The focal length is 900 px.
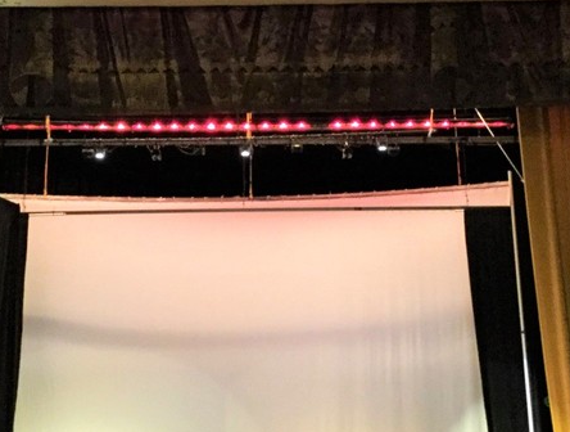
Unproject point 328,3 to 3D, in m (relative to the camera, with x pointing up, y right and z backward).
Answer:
(1.50, 0.30, -6.29)

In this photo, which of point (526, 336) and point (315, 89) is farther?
point (526, 336)

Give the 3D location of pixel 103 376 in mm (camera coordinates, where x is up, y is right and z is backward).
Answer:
(-1619, -1846, -9172)

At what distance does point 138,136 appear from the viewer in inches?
362

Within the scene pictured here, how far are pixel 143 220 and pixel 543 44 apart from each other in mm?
4697

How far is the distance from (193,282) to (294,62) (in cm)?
381

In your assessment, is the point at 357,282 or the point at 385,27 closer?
the point at 385,27

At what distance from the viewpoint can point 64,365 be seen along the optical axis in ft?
30.0

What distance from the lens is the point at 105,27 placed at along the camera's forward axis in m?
6.25

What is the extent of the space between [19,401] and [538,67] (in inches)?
234

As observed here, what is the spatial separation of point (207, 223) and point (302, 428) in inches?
90.7

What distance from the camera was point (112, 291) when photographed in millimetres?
9331

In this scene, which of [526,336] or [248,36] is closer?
[248,36]

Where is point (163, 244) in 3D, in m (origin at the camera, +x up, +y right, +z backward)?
(-0.30, -1.28, -9.44)

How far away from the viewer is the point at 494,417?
29.3 feet

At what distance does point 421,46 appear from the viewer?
629 cm

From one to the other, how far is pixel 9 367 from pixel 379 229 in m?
3.96

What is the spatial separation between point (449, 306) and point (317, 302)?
1.35 metres

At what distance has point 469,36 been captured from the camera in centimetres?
631

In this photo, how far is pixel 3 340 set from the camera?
8.63 m

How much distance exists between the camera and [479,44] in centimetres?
631
